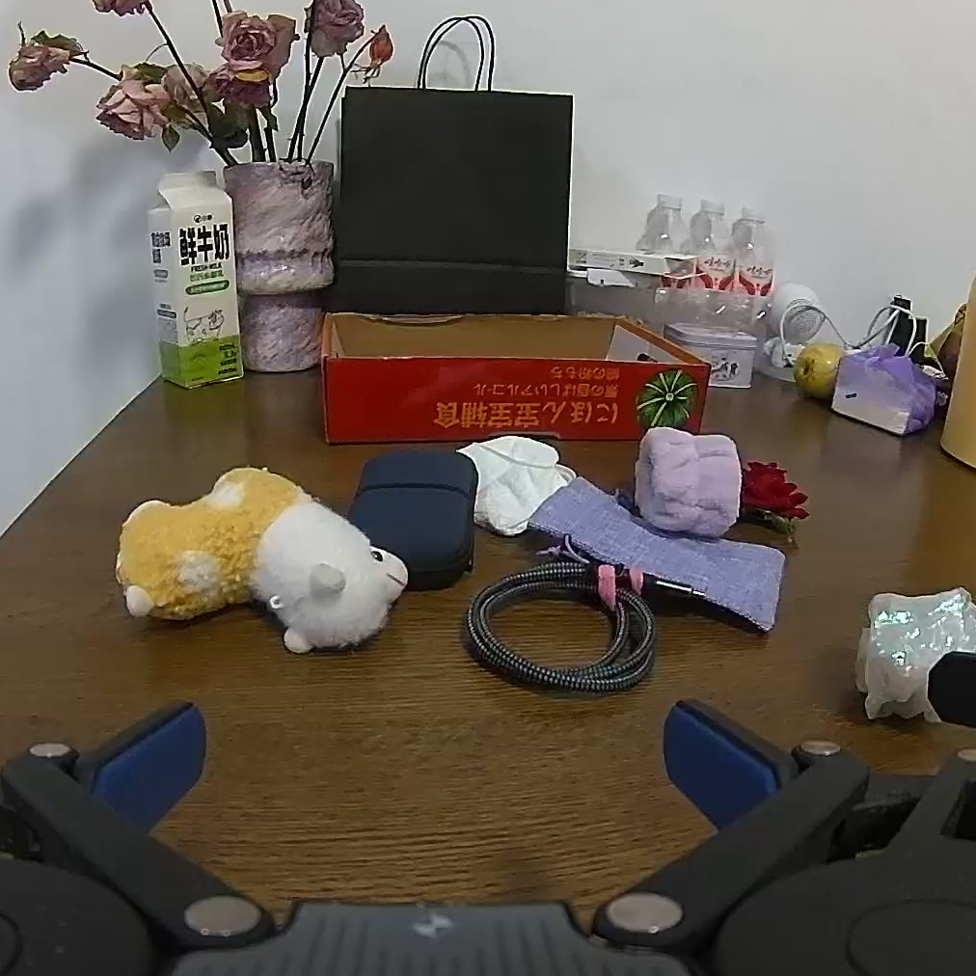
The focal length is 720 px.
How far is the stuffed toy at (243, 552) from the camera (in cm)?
34.9
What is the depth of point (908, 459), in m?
0.61
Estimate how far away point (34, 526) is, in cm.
44.0
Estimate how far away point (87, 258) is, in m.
0.82
